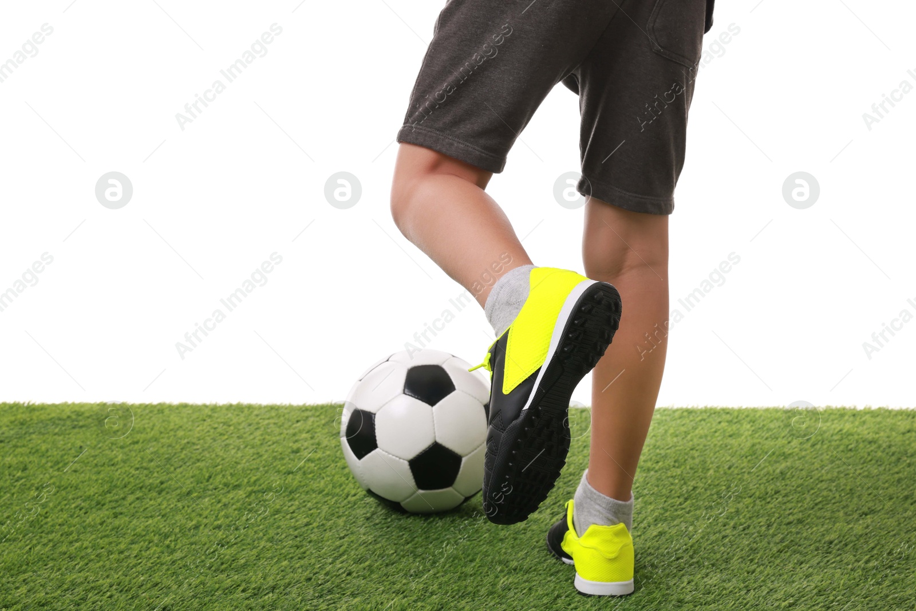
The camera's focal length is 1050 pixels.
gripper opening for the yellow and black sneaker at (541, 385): 0.089 m
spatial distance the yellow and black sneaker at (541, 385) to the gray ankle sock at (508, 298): 0.083 m
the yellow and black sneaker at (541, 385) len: 0.231 m
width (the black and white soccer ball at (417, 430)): 0.223 m
